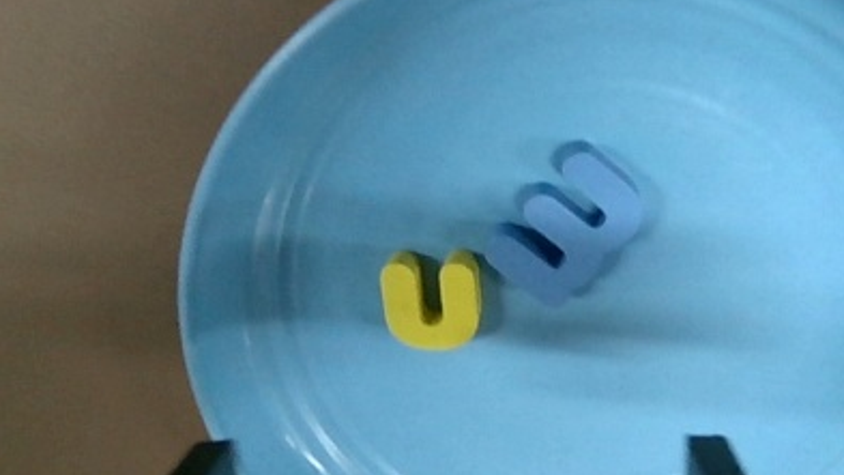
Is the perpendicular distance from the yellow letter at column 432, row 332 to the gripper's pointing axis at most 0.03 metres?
Yes
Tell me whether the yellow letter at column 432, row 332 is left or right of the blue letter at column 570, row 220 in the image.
Left
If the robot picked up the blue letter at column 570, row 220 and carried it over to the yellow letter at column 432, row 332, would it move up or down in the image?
Down
